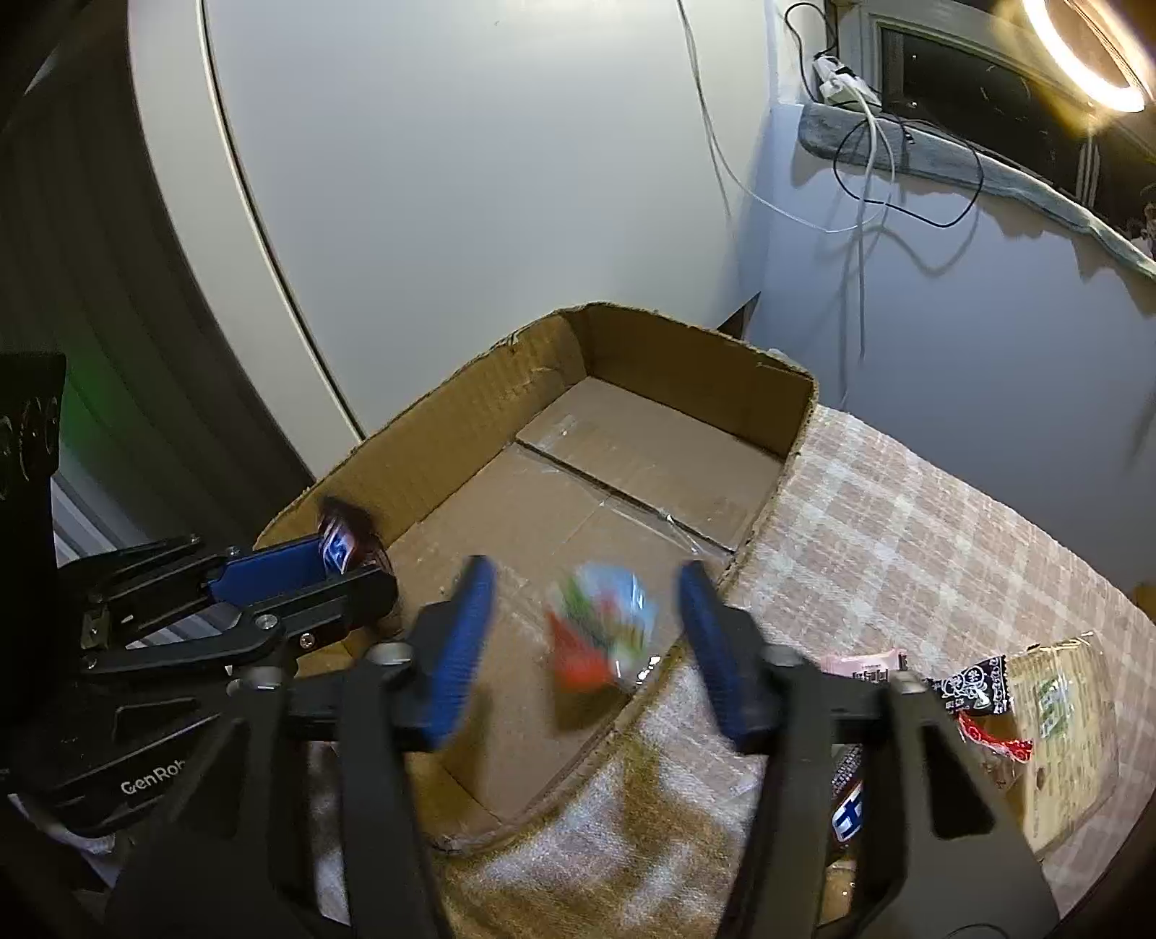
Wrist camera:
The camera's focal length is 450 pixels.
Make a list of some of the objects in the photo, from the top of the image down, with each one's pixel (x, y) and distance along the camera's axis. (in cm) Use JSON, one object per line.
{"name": "cardboard box", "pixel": [647, 444], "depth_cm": 26.3}
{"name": "pink snack packet", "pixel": [876, 667], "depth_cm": 15.3}

